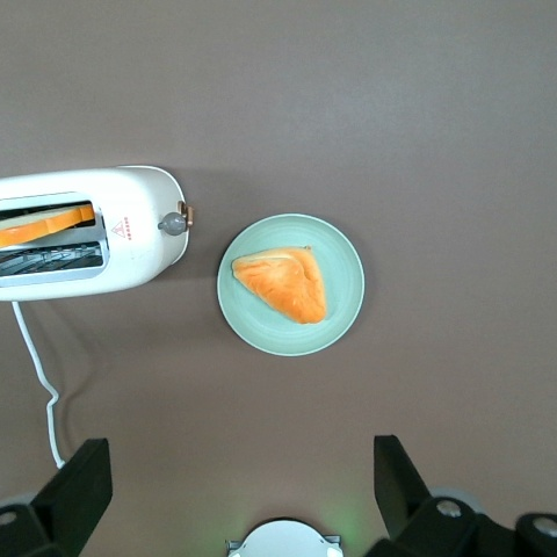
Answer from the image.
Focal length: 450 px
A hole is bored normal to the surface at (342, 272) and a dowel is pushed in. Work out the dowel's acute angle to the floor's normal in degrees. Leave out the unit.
13
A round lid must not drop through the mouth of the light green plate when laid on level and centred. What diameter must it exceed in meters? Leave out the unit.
0.186
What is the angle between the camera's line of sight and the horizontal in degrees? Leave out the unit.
77
